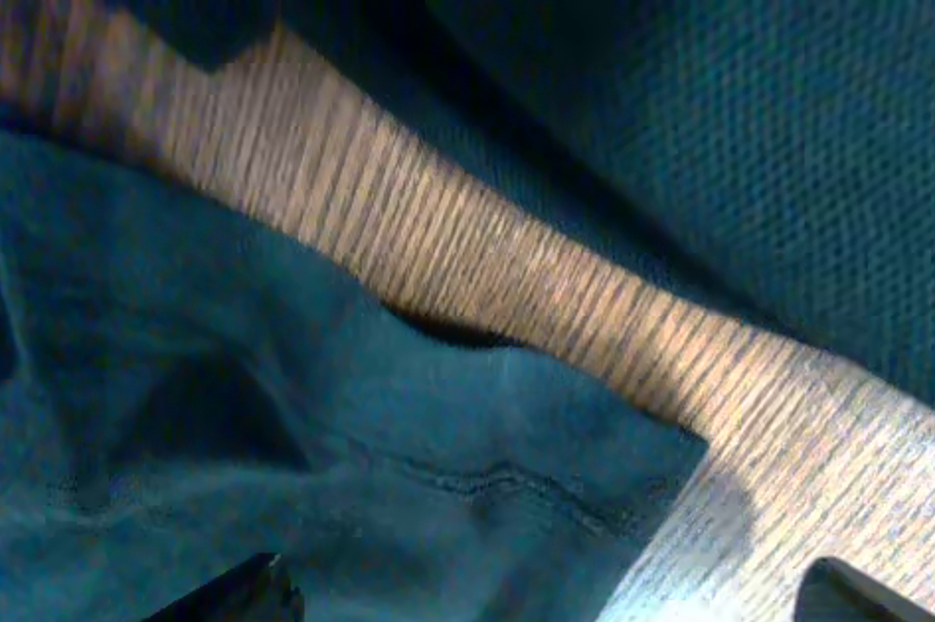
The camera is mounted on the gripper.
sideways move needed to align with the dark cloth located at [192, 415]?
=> Left 5.9 cm.
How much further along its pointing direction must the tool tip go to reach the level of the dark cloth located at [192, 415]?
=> 2.0 cm.
